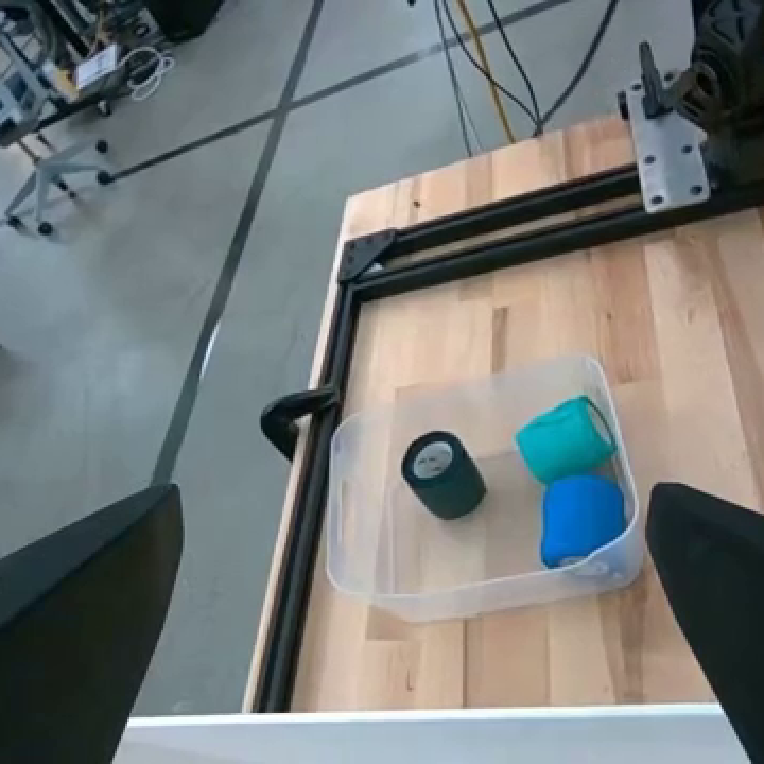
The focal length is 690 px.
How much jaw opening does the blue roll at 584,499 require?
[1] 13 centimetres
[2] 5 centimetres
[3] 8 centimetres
[2] 5 centimetres

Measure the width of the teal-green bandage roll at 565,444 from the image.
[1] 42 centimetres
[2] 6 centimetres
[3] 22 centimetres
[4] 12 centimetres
[2] 6 centimetres

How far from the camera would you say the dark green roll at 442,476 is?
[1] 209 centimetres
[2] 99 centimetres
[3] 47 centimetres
[3] 47 centimetres

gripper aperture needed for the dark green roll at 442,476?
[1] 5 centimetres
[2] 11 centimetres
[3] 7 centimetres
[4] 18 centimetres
[1] 5 centimetres

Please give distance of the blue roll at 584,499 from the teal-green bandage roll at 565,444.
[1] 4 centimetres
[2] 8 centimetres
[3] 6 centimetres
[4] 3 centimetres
[1] 4 centimetres

